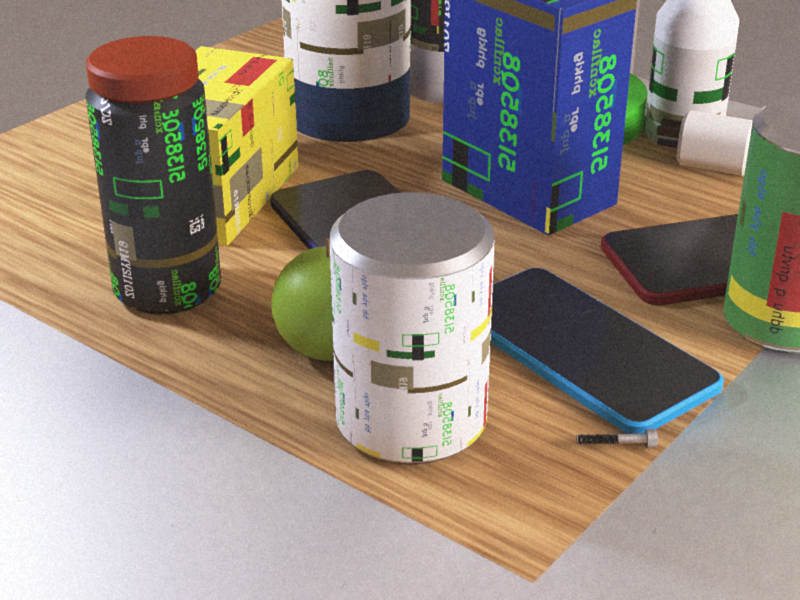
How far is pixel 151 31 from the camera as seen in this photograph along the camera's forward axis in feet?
11.47

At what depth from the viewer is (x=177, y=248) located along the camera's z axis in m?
0.71

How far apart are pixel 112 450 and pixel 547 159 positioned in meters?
0.31

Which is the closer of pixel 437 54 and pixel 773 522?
pixel 773 522

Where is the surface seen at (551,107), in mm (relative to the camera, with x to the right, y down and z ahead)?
(87, -111, 766)

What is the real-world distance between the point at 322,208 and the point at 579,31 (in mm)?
192

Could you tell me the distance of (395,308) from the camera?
0.57m

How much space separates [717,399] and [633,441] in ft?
0.21

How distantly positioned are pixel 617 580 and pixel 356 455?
140 mm

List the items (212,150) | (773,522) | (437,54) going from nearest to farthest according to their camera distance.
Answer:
(773,522)
(212,150)
(437,54)

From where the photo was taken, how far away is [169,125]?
2.206 feet

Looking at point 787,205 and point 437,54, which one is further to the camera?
point 437,54

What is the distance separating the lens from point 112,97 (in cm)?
66.5

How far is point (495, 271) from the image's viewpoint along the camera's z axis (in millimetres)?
774

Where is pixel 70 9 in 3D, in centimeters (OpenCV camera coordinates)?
(-90.3, -79.6, 363.6)

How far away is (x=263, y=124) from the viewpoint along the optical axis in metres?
0.82

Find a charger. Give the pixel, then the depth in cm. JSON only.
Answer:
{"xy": [708, 141], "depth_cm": 86.3}

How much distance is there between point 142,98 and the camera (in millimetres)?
663

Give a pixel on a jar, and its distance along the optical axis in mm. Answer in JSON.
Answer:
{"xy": [154, 173], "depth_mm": 683}
